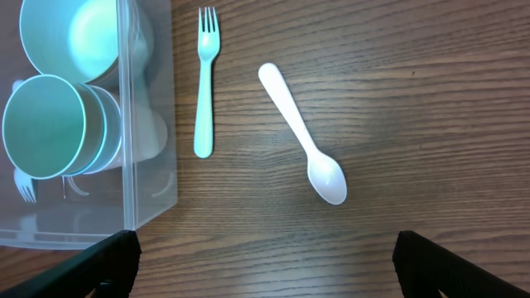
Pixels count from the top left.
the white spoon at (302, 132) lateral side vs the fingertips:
right
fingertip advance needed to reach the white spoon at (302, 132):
0.18 m
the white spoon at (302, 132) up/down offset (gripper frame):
0.03 m down
